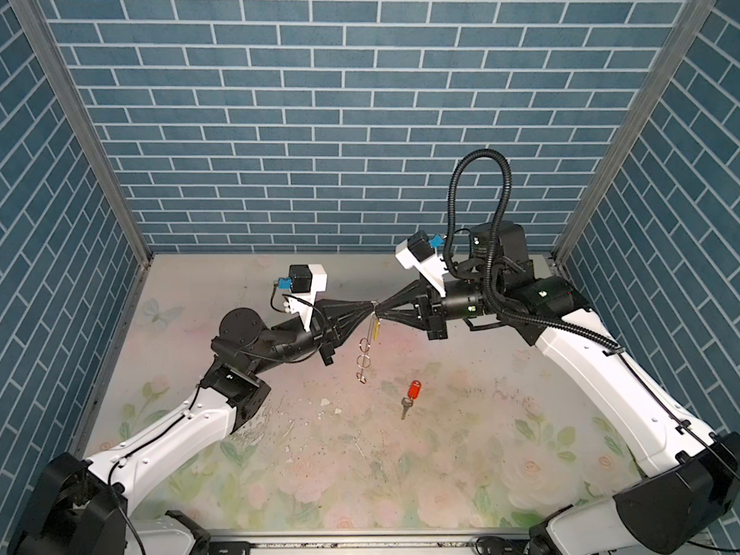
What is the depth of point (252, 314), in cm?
57.2
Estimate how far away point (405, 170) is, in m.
1.05
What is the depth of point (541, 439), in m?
0.90
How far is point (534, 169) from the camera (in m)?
1.06
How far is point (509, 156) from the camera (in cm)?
102.7
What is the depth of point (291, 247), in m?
1.26
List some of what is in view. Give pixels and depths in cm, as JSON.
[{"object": "key with red tag", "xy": [413, 392], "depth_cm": 96.9}]
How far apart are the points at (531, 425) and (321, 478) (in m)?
0.45
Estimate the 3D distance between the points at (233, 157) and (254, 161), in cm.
4.9
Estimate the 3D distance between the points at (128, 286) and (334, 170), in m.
0.65
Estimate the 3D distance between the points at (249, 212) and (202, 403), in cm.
70.5
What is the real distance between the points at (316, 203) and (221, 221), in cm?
26.5
